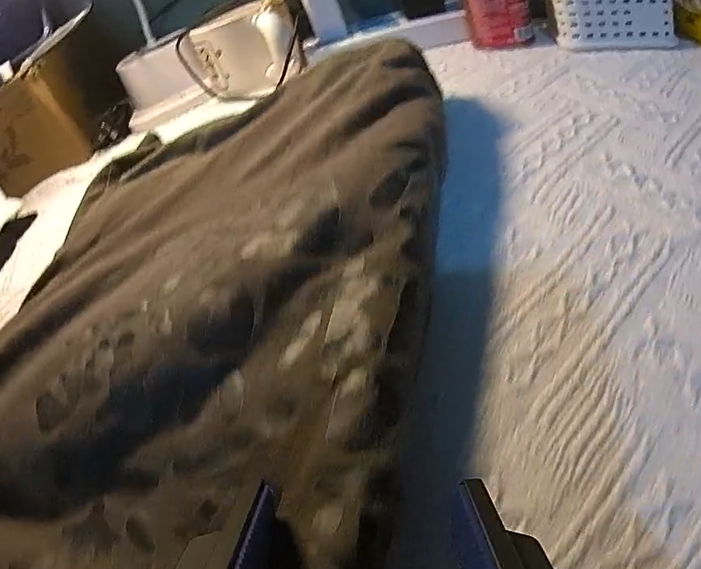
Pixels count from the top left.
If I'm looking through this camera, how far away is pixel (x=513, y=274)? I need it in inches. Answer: 7.0
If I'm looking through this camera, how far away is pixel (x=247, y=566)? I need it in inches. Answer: 3.3
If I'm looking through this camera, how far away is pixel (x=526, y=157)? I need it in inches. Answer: 9.1
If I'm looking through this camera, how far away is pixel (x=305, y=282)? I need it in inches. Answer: 6.8
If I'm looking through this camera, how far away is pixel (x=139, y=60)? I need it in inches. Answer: 18.1
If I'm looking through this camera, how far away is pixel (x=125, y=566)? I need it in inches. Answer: 4.6
